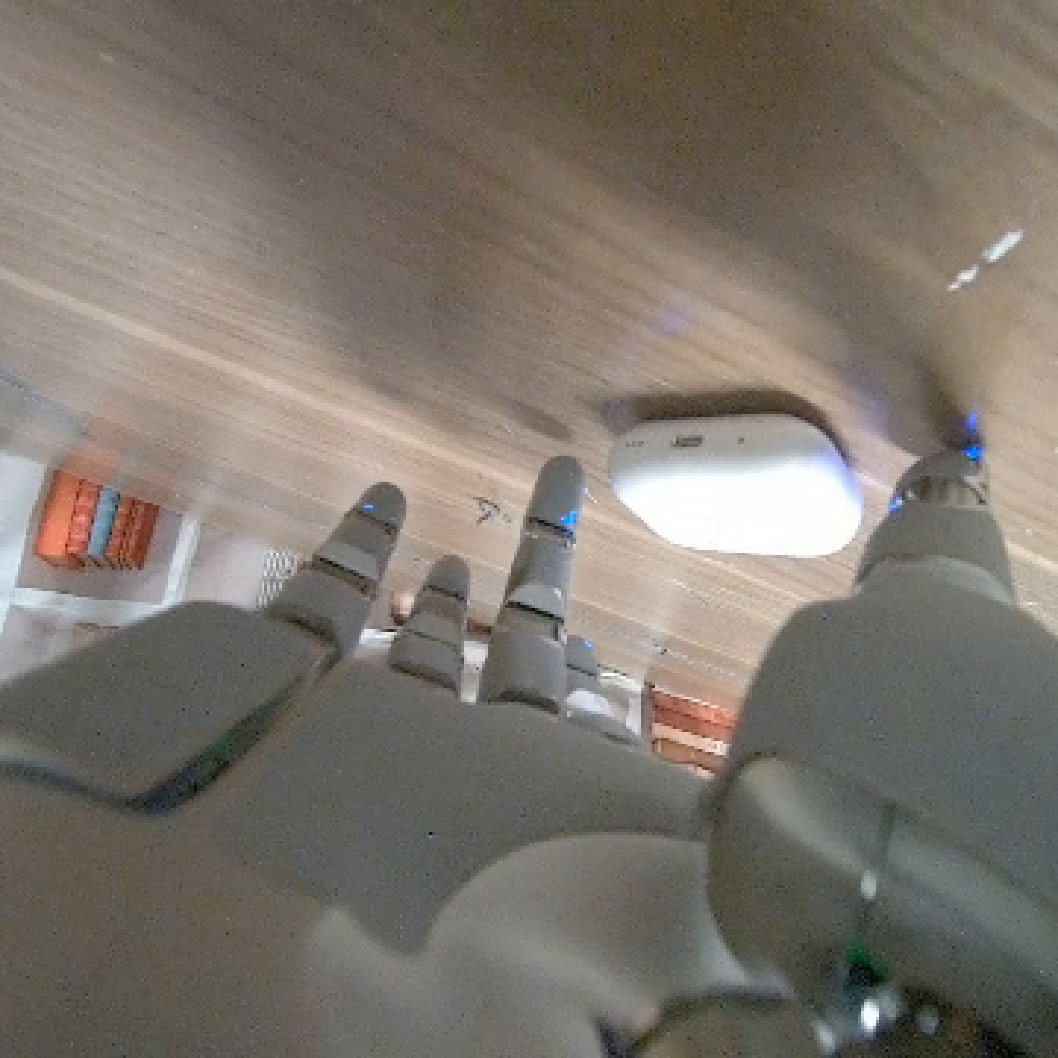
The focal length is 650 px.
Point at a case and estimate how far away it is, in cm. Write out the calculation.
Pixel: (739, 483)
Opposite edges: (612, 486), (856, 486)
Size in the image = 856 − 612 = 244 px
Real size ≈ 5.8 cm
Depth = focal length × real size / size in the image = 650 × 5.8 / 244 = 15.5 cm
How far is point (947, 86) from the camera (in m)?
0.075
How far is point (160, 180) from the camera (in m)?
0.140
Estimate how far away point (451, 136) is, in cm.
10.5
